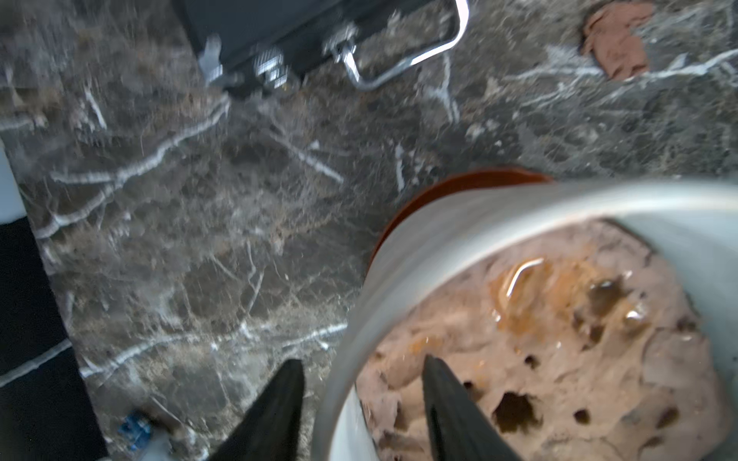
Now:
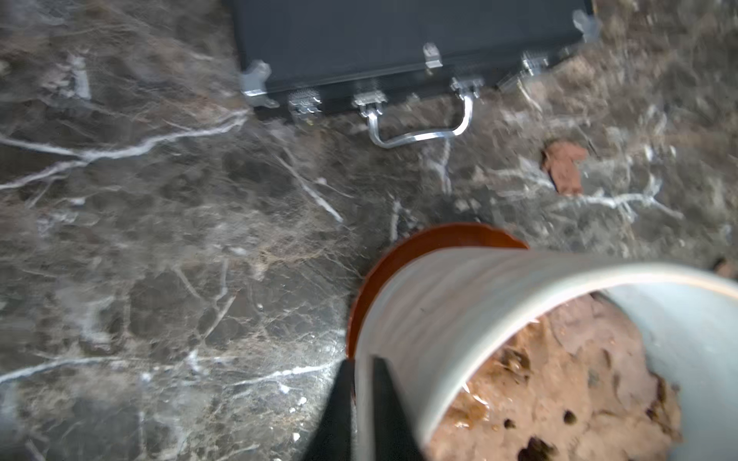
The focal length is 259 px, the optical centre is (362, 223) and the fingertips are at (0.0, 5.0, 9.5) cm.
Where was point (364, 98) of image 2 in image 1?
[333, 39]
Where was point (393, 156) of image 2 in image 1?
[384, 95]
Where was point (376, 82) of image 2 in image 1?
[342, 12]
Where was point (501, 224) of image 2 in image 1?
[530, 139]
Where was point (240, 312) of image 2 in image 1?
[271, 285]
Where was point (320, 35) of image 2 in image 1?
out of view
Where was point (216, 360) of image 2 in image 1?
[262, 328]
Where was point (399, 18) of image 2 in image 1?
out of view
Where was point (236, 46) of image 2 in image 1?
[186, 28]
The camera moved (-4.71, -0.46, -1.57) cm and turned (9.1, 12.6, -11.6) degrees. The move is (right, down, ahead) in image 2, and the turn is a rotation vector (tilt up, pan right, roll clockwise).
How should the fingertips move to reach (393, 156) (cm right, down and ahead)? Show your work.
Match in image 1: (384, 95)
Lens distortion: small
With the camera's turn undone = (384, 95) rotated by (-9.1, -12.6, 11.6) degrees = (347, 144)
Shift in x = 347 - 393 = -46 px
Pixels from centre = 347 - 362 = -15 px
Depth = (focal length * move right - pixels from centre * move ahead) / shift = (259 * (-4.71) - (-15) * (-1.57)) / (-46) = (-1219.89 - 23.55) / (-46) = -1243.44 / (-46) = 27.0 cm
Right of the camera ≈ 3.2 cm
Down from the camera ≈ -6.6 cm
From the fingertips = (right, down, depth) - fingertips = (3.2, -6.6, 27.0) - (0.0, 5.0, 9.5) = (3.2, -11.6, 17.5) cm
Between the fingers? no
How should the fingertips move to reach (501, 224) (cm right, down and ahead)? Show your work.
Match in image 1: (530, 139)
Lens distortion: small
With the camera's turn undone = (530, 139) rotated by (-9.1, -12.6, 11.6) degrees = (463, 214)
Shift in x = 463 - 501 = -38 px
Pixels from centre = 463 - 362 = 101 px
Depth = (focal length * move right - pixels from centre * move ahead) / shift = (259 * (-4.71) - 101 * (-1.57)) / (-38) = (-1219.89 - (-158.57)) / (-38) = -1061.32 / (-38) = 27.9 cm
Right of the camera = (x - centre x) * depth / focal length = (501 - 362) * 27.9 / 259 = 15.0 cm
Down from the camera = (y - centre y) * depth / focal length = (224 - 223) * 27.9 / 259 = 0.1 cm
From the fingertips = (right, down, depth) - fingertips = (15.0, 0.1, 27.9) - (0.0, 5.0, 9.5) = (15.0, -4.9, 18.4) cm
Between the fingers? no
